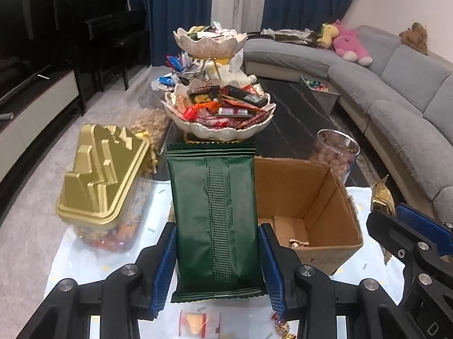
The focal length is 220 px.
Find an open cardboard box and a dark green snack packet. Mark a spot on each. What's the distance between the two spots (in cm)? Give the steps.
Open cardboard box: at (336, 204), depth ≈ 29.8 cm
Dark green snack packet: at (215, 215), depth ≈ 11.8 cm
Offset in the image plane ≈ 18.1 cm
Depth offset = 29.8 − 11.8 = 18.0 cm
Straight-line distance = √(offset in the image plane² + depth offset²) = √(18.1² + 18.0²) = 25.5 cm
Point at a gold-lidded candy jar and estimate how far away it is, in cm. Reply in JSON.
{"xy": [104, 179], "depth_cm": 30.5}
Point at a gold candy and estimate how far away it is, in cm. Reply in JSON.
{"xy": [381, 197], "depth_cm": 11.1}
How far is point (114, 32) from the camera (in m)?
1.47
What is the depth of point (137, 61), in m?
2.20
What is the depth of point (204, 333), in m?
0.26
